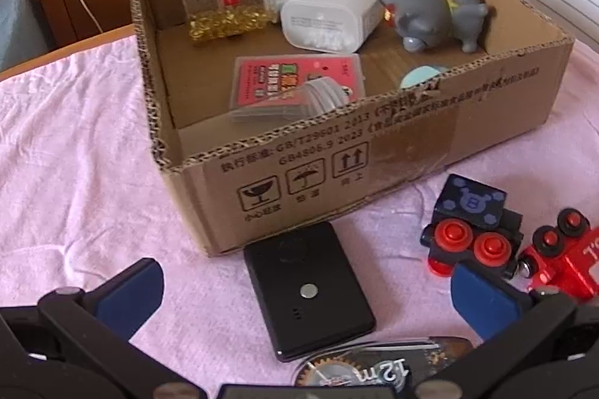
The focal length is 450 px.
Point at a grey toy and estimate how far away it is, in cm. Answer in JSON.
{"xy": [426, 18], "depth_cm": 29.1}
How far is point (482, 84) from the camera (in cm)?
22.5
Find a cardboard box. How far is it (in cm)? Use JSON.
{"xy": [244, 183], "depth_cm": 20.3}
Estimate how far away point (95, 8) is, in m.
0.820
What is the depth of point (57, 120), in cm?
32.5
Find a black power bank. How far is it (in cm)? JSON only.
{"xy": [313, 304], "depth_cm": 21.0}
